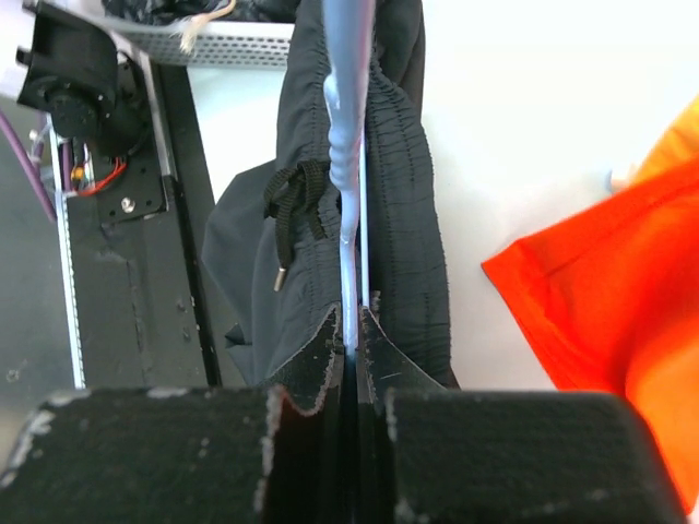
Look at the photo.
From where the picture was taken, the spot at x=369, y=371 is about 8.8 cm away.
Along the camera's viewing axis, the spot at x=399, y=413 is 3.5 cm out.
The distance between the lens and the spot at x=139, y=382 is 41.6 cm.
